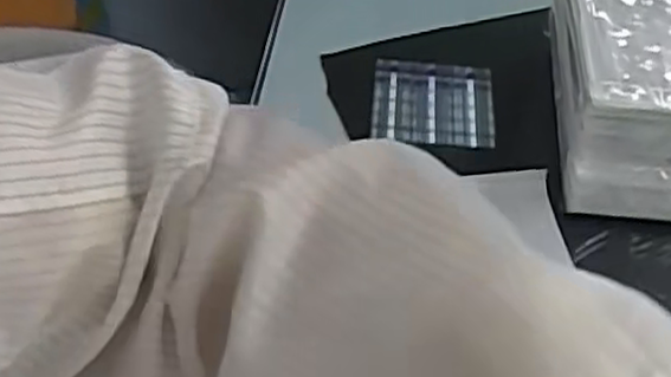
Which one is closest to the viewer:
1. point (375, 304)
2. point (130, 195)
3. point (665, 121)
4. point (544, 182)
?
point (375, 304)

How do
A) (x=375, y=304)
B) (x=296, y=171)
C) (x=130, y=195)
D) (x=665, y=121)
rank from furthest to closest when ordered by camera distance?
(x=665, y=121), (x=130, y=195), (x=296, y=171), (x=375, y=304)

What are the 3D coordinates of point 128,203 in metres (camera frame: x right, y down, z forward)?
(-0.075, 0.005, 0.335)

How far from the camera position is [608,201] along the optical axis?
49.2 cm

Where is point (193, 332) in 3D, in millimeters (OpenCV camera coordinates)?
(-51, 52, 332)

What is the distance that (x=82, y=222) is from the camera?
0.315m

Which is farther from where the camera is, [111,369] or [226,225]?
[111,369]

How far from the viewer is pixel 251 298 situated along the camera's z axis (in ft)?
0.977

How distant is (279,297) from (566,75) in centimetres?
28.6

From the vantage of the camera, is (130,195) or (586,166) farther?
(586,166)

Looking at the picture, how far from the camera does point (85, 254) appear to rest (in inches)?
12.48

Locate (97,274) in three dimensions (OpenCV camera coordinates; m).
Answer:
(-0.084, 0.031, 0.330)

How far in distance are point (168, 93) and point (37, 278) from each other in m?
0.083

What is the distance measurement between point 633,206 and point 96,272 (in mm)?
306

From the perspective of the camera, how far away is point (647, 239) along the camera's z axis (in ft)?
1.664

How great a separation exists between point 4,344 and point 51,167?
6.2 centimetres

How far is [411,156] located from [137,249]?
0.352 ft

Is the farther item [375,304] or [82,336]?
[82,336]

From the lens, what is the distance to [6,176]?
0.300 metres

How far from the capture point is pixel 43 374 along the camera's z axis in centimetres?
35.4

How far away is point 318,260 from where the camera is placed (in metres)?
0.289

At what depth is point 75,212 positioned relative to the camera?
12.32 inches

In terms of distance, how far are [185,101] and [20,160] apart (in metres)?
0.066
